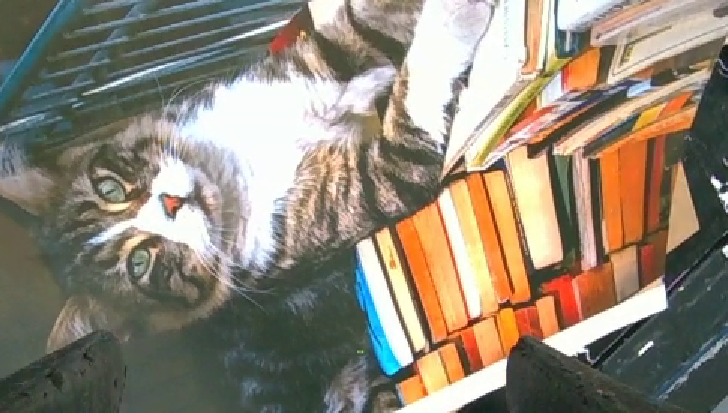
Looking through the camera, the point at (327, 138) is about 28.0 centimetres away.
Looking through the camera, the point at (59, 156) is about 24.4 centimetres away.
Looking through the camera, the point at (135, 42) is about 24.0 centimetres away.
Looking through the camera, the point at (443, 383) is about 36.0 centimetres away.
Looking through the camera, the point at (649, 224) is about 37.1 centimetres away.
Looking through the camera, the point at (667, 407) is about 9.8 centimetres away.
